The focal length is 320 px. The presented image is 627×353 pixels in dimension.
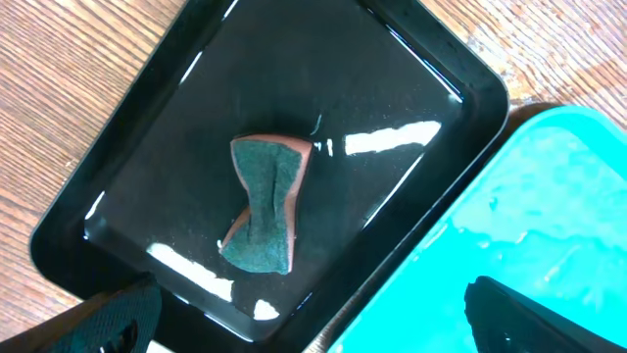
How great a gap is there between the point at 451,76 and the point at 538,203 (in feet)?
0.409

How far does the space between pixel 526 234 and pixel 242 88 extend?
24.7 cm

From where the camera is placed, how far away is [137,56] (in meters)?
0.213

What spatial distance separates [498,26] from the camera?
0.720ft

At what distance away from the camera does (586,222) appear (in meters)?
0.254

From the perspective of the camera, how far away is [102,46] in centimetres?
21.0

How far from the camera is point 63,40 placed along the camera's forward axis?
208 mm

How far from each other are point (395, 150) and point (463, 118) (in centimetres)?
5.3

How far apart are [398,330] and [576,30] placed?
0.263m

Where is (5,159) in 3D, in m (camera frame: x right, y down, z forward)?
(-0.219, -0.013, 0.223)

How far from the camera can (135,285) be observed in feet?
0.273

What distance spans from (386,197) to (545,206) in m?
0.129

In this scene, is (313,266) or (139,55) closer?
(139,55)

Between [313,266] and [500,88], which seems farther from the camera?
[313,266]

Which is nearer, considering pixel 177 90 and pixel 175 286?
pixel 177 90

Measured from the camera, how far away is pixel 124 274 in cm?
23.8

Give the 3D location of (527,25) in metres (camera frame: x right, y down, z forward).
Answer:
(0.149, -0.106, 0.220)

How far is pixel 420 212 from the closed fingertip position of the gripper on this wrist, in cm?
14.7

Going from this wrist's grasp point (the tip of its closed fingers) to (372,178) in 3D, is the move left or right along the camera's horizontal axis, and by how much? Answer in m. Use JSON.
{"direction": "right", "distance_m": 0.044}

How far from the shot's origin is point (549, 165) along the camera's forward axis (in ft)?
0.792

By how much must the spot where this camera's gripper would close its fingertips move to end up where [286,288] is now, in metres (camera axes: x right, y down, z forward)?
(-0.022, 0.055, 0.157)

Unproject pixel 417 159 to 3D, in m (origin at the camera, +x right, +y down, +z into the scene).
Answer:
(0.076, -0.013, 0.234)

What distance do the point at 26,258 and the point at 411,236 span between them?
0.954 feet

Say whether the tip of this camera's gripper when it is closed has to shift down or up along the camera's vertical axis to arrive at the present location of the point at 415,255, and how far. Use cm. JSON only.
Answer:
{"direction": "down", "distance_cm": 2.8}

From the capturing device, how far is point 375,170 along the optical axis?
0.771 ft
